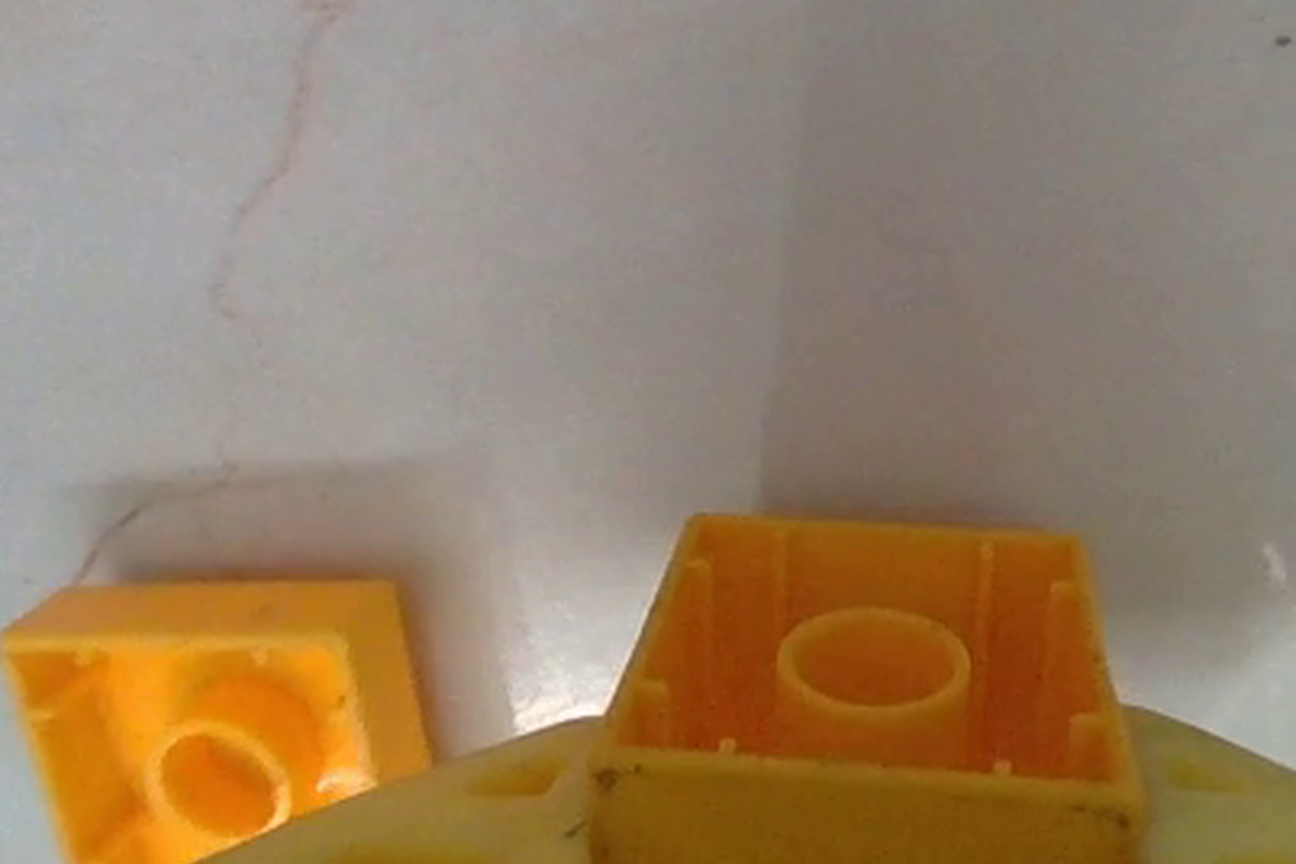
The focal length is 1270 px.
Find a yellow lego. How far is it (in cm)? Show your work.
Pixel: (198, 714)
Edges: (37, 760), (403, 645)
Size in the image = √((403 − 37)² + (760 − 645)²) = 384 px
Physical size ≈ 3.3 cm
Distance from the camera = focal length × physical size ÷ size in the image = 1270 × 3.3 ÷ 384 = 10.9 cm
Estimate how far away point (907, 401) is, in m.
0.10
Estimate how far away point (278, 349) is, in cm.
10.9
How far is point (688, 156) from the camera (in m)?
0.10
